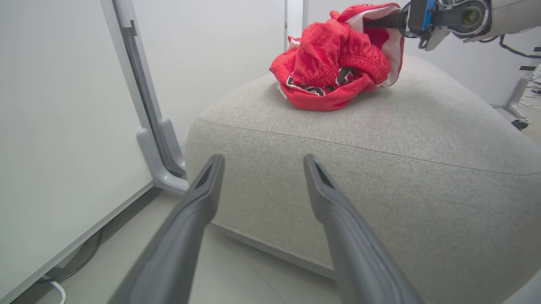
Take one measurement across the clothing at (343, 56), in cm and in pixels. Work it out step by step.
Real size ≈ 10.8 cm
Endpoints: (326, 21), (360, 91)
Apparent size = sqrt((360 - 326)^2 + (91 - 21)^2) = 78 px
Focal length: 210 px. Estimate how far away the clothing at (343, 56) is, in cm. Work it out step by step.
Depth = focal length * real size / apparent size = 210 * 10.8 / 78 = 29.1 cm
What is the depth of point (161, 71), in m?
0.591
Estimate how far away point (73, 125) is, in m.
0.414
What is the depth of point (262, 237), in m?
0.385
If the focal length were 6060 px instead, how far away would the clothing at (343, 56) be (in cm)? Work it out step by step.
Depth = focal length * real size / apparent size = 6060 * 10.8 / 78 = 839.1 cm
